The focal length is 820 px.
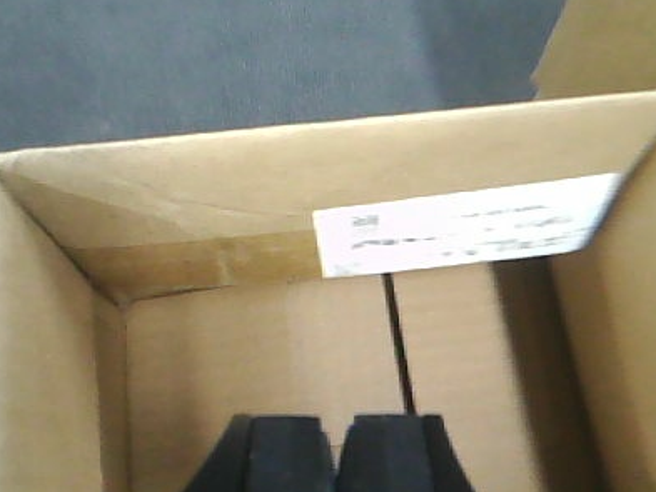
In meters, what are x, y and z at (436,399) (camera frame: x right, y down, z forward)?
(0.043, 0.061, 0.331)

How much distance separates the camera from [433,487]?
89 mm

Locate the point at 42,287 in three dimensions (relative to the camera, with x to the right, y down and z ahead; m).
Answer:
(-0.083, 0.012, 0.242)

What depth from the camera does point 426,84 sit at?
0.425 m

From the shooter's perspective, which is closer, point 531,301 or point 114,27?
point 531,301

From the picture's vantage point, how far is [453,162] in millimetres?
248

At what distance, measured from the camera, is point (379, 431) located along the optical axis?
0.098m

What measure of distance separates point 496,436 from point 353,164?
145mm

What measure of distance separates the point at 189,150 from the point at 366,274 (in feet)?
0.429

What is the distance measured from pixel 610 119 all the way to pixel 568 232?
0.066 m

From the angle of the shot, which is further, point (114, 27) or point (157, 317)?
point (114, 27)

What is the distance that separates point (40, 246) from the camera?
0.814ft

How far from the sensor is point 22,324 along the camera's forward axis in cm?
22.1

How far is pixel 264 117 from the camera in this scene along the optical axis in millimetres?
415

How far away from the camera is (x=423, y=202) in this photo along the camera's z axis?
0.271 meters

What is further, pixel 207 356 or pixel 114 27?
pixel 114 27

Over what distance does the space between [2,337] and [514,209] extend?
0.167 metres

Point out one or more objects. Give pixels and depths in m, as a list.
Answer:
- open brown cardboard box (40, 422): 0.220 m
- white label (466, 225): 0.292 m
